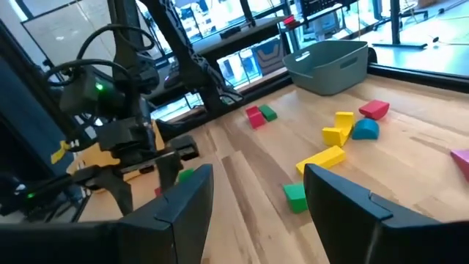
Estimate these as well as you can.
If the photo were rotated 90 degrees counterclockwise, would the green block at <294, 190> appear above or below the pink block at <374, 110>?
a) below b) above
a)
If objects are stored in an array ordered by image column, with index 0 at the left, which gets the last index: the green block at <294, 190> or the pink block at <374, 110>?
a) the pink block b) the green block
a)
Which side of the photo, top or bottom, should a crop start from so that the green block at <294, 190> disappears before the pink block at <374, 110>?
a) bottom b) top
a)
